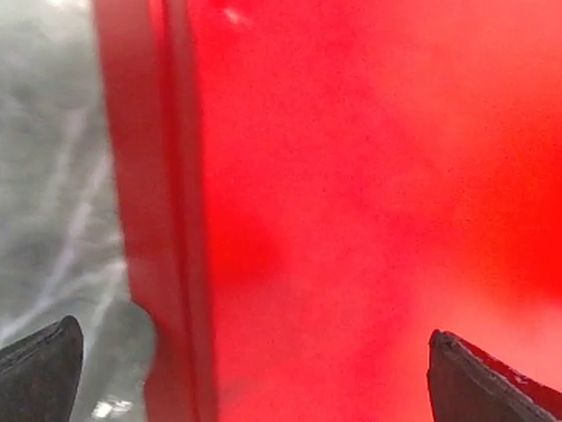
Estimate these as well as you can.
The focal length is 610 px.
Q: distance camera the spot at (122, 367)
Answer in inches. A rough figure will do.
A: approximately 9 inches
Q: Is the distance from the camera to the spot at (490, 382) smaller than the distance from the camera to the spot at (501, 251)?
A: yes
Q: the camera and the spot at (11, 289) more than 4 inches apart?
A: yes
Q: The spot at (121, 399) — depth? Answer in inches. A rough figure will do.
A: approximately 9 inches
Q: If I'm looking through this camera, how far away is the spot at (39, 391)? Answer in inches. A rough figure will do.
A: approximately 5 inches
Q: Tell me the distance between the spot at (501, 251) and the spot at (122, 367). Answer in inches. A rough figure will do.
A: approximately 6 inches
